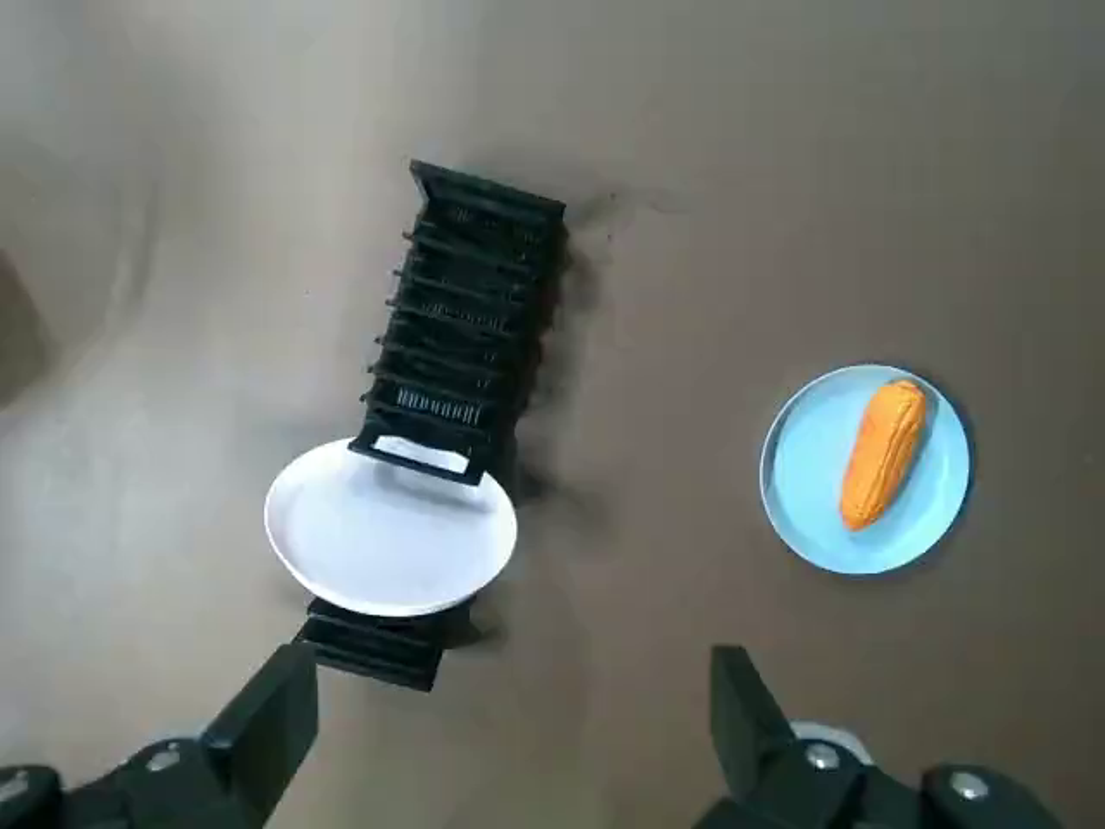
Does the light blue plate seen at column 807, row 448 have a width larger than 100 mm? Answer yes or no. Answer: Yes
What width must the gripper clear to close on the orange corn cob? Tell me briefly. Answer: 46 mm
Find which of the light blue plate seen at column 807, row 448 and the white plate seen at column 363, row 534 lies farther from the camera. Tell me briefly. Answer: The light blue plate, I'd say.
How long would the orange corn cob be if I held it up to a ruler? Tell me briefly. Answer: I'd guess 132 mm.
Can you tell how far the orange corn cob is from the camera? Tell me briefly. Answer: Roughly 548 mm.
